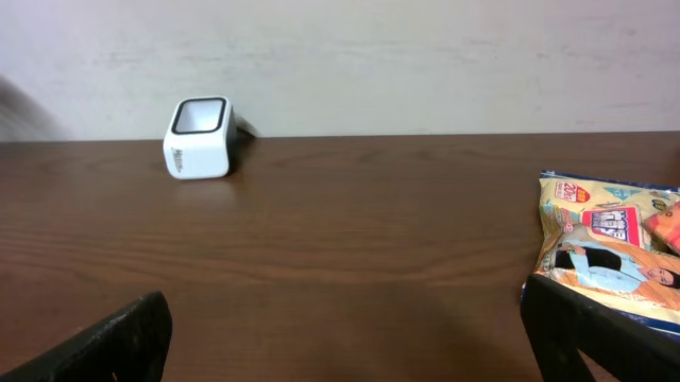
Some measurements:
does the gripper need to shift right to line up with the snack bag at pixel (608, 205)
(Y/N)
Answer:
Y
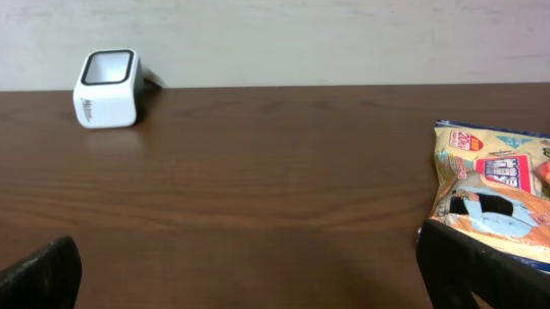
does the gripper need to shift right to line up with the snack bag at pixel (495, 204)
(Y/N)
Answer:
Y
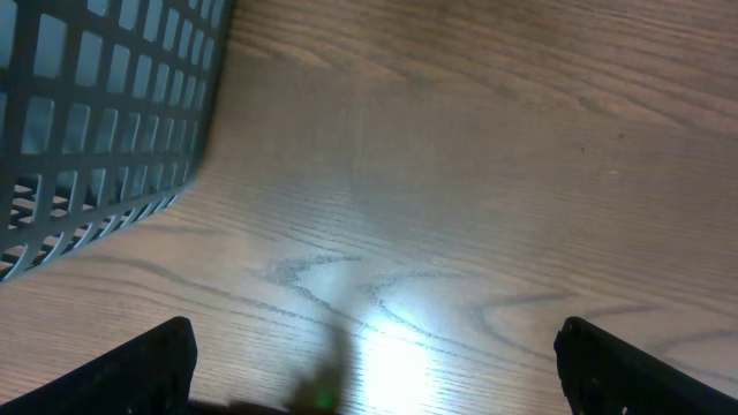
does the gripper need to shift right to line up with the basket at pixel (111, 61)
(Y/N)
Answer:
N
